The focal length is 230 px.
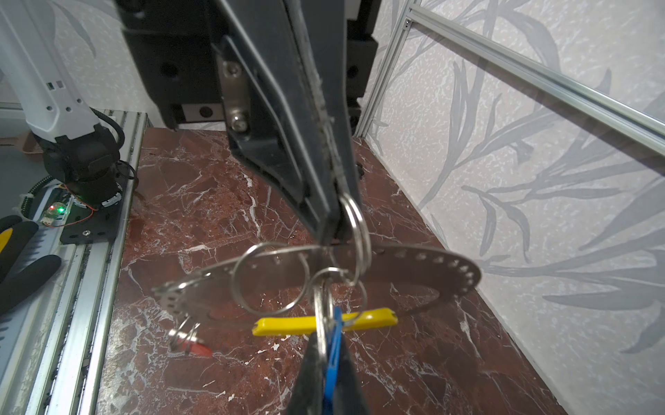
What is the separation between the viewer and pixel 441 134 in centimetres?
66.2

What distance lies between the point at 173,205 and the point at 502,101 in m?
0.75

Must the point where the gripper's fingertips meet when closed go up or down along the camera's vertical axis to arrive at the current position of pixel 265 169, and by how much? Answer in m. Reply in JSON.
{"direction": "up", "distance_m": 0.065}

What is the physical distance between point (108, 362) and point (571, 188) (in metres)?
0.79

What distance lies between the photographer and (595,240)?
1.360ft

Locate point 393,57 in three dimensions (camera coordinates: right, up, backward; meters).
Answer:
(0.232, 0.472, -0.773)

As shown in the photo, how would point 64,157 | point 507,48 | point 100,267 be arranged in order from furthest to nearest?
1. point 507,48
2. point 100,267
3. point 64,157

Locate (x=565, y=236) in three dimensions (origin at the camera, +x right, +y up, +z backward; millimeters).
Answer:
(465, -49, -450)

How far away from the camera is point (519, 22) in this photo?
19.05 inches

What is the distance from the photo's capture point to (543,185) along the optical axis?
47.2 cm

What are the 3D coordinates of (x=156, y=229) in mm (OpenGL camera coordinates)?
(-320, -36, -448)

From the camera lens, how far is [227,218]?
1.662 ft

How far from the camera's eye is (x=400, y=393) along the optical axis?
0.38 m

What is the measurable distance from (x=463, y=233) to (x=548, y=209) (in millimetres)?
185

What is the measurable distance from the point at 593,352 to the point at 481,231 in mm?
267

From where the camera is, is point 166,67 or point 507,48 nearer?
point 166,67

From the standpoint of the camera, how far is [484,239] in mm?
581

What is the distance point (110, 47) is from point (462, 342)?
0.99 metres

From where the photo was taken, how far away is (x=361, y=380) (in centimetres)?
37.4

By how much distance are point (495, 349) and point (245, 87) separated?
2.042ft

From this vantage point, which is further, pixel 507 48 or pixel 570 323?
pixel 507 48

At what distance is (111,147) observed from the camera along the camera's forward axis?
38.4 centimetres

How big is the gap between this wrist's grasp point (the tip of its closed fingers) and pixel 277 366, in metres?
0.32

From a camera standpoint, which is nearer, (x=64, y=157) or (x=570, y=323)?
(x=64, y=157)

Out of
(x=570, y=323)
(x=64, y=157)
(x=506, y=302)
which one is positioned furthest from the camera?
(x=506, y=302)

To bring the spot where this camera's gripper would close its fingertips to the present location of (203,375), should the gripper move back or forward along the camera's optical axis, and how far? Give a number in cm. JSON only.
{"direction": "forward", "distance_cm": 23.2}

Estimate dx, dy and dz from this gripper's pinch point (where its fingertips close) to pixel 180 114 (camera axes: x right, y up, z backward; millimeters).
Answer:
(-67, 93, -17)
